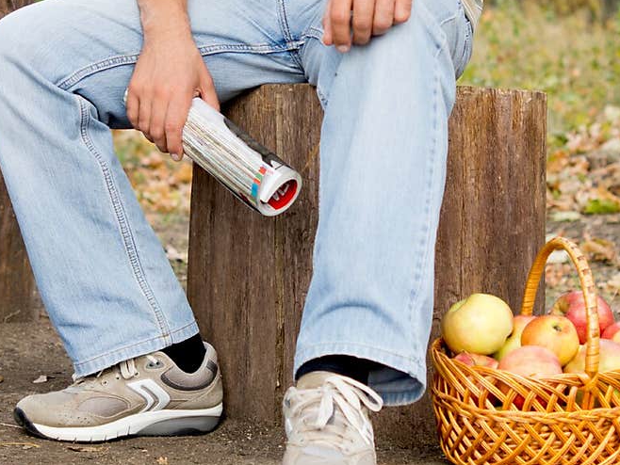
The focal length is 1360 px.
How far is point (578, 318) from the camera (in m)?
2.703
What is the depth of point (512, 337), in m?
2.551
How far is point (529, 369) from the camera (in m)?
2.420
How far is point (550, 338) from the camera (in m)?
2.510
